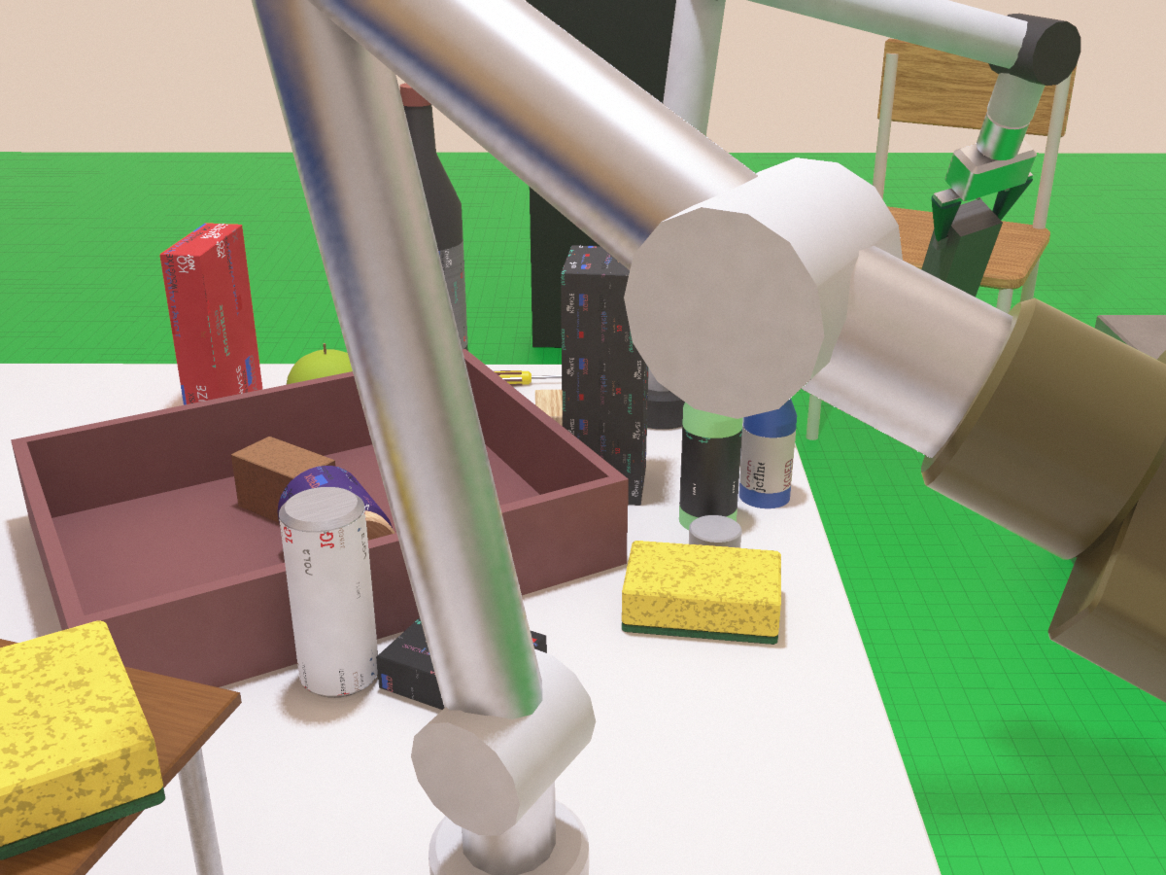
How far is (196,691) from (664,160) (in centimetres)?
35.2

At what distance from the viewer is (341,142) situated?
49.4 cm

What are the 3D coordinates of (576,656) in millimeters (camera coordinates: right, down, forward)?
(-4, 152, 847)

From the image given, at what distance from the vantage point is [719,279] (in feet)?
1.161

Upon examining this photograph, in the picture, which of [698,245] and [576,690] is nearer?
[698,245]

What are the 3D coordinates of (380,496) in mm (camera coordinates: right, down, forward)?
(-174, 50, 1047)

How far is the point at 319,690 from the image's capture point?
0.800 meters

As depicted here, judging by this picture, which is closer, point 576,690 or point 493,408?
point 576,690

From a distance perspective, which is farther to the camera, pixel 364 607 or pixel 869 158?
pixel 869 158

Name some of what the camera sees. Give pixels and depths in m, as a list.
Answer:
- can [329, 590]: 0.765 m
- bottle [768, 457]: 1.012 m

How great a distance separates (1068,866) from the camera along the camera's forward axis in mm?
1673

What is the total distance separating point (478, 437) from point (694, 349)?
0.674 ft

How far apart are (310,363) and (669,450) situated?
344mm

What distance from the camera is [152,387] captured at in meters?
1.262

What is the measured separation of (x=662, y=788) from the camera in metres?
0.729

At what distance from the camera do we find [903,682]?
2.039 m

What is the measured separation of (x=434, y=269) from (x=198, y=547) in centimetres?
53.0

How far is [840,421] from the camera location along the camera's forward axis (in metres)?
2.949
